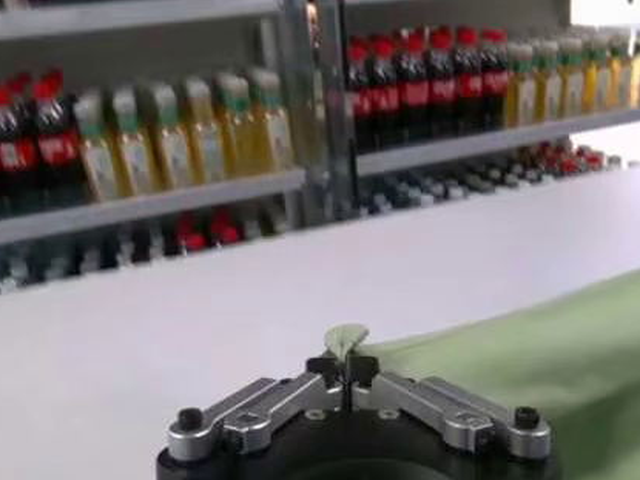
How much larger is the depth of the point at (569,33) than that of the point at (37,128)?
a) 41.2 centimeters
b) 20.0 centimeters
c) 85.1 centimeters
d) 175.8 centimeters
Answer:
a) 41.2 centimeters
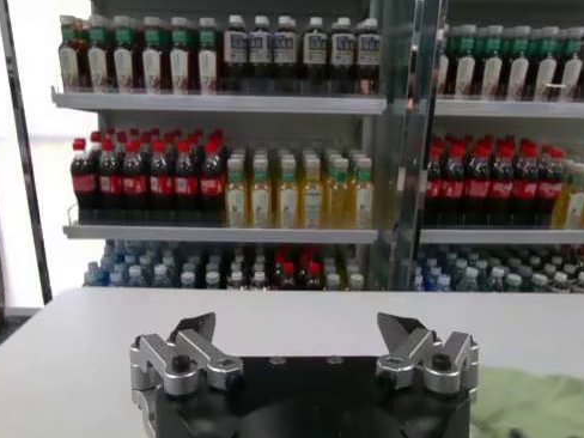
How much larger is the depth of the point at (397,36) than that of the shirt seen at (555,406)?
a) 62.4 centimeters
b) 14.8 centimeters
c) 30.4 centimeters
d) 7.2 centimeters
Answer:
a) 62.4 centimeters
